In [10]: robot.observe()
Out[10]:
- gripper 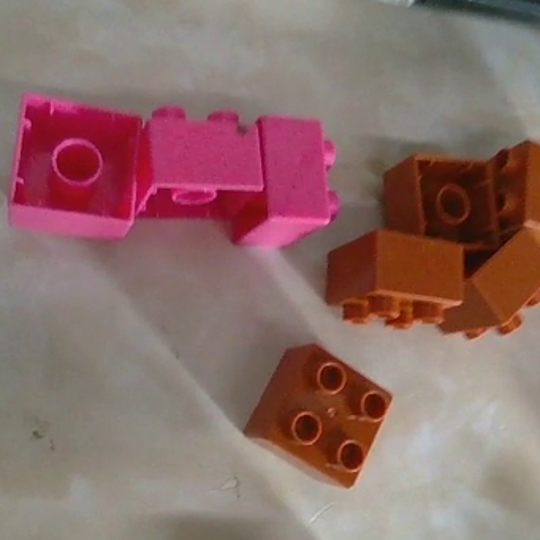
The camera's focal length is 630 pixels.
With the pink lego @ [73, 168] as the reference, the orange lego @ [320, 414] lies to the right in the picture.
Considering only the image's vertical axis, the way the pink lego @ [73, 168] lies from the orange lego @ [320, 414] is up.
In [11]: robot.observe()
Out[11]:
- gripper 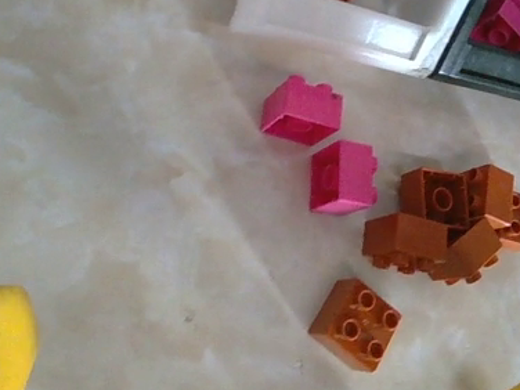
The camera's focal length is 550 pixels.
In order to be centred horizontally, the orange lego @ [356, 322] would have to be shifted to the left.
